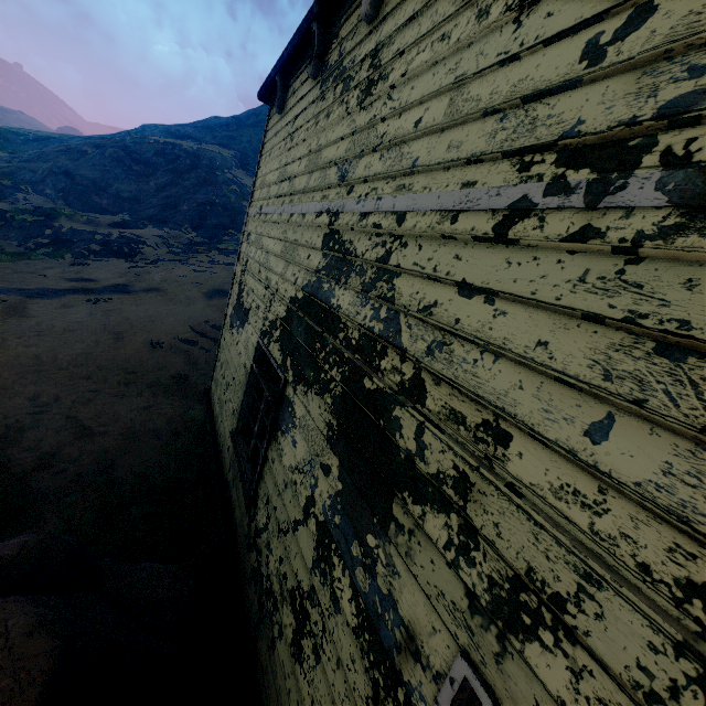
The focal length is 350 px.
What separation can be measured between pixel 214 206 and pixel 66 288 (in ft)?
48.2

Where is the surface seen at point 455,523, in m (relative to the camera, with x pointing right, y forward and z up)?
(0.42, 1.46, -0.70)

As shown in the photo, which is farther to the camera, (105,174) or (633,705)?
(105,174)

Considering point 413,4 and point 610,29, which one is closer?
point 610,29

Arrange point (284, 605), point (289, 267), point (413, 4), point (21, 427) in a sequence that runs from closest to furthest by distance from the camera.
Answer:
point (413, 4) → point (284, 605) → point (289, 267) → point (21, 427)

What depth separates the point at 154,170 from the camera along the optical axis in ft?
94.5

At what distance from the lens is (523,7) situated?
1553 mm

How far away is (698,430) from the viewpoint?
850 millimetres

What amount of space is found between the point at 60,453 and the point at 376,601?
7.03m

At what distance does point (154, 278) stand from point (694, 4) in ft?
60.6

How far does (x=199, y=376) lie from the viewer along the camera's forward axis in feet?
36.2

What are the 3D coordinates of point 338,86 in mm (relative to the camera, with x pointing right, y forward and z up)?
(-150, 3547, 2677)

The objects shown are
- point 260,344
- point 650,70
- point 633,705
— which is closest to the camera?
point 633,705

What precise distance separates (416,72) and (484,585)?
282cm

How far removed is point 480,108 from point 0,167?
130ft

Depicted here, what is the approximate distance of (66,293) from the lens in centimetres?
1300

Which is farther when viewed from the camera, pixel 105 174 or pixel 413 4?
pixel 105 174

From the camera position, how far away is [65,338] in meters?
10.2

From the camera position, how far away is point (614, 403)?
1.02 m

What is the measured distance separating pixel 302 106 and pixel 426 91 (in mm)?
3180

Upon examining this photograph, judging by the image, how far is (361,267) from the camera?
2.52m

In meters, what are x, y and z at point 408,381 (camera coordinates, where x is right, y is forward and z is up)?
(0.29, 1.87, -0.15)

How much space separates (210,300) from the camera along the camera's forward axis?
1512 centimetres
